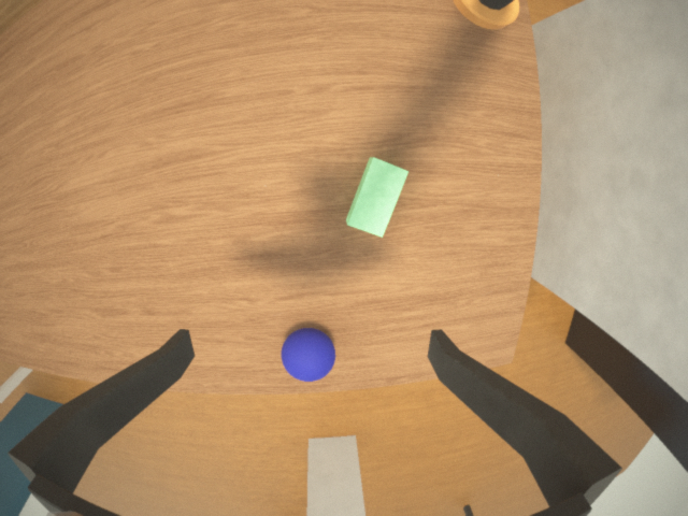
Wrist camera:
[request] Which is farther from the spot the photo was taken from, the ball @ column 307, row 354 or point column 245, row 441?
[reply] point column 245, row 441
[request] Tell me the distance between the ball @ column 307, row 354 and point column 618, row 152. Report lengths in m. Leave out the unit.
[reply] 0.66
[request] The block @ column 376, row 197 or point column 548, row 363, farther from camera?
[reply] point column 548, row 363
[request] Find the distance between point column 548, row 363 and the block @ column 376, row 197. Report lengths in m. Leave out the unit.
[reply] 1.63
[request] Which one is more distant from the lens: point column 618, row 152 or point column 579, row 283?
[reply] point column 579, row 283
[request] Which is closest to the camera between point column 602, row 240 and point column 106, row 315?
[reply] point column 106, row 315
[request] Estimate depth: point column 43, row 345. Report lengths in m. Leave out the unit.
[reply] 0.38
